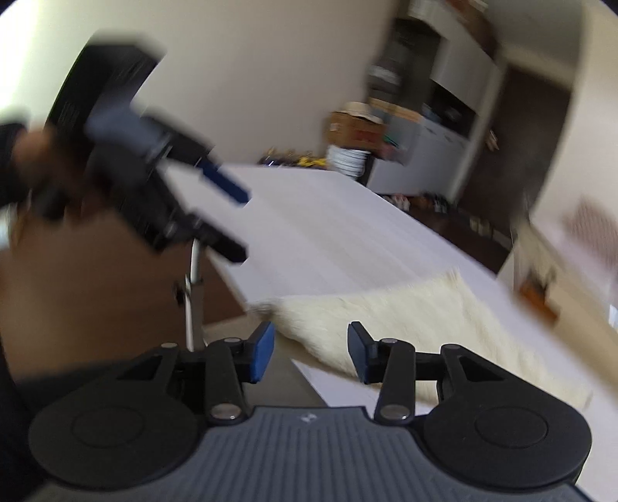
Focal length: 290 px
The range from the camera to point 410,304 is 0.295 m.
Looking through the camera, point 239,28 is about 1.223 m away.
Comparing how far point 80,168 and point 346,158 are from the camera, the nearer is point 80,168.
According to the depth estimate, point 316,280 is 0.287 m from the camera.
